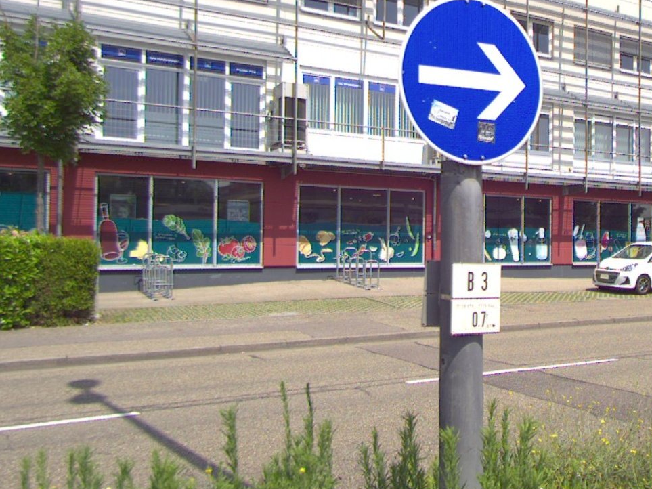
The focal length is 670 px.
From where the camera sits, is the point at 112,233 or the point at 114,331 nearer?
the point at 114,331

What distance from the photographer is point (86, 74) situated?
12875 mm

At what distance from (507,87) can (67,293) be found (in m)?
11.3

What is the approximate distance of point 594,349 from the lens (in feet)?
29.6

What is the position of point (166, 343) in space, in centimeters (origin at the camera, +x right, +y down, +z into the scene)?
(-227, 138, 1032)

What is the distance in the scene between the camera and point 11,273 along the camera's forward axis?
12053 mm

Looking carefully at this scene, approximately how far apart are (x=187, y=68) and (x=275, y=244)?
531cm

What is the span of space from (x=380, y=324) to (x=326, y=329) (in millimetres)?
1008

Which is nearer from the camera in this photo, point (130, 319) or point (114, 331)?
point (114, 331)

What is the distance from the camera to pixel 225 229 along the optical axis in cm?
1969

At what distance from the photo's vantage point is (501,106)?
2359mm

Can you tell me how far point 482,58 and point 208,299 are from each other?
1369cm

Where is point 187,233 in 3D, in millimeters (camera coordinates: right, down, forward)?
(-3725, -313, 19325)

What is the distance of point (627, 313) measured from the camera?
1342cm

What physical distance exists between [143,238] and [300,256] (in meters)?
4.42

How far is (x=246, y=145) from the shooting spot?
65.3ft

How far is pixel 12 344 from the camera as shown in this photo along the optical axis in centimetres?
1027

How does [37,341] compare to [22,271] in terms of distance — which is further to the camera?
[22,271]

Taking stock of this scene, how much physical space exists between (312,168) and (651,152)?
583 inches

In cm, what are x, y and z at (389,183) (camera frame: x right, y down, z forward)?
(208, -188, 2148)

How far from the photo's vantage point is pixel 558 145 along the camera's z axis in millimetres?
2312

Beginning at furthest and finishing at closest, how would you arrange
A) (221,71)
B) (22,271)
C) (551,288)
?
(221,71)
(551,288)
(22,271)

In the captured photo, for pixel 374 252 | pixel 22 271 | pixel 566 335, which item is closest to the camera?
pixel 566 335
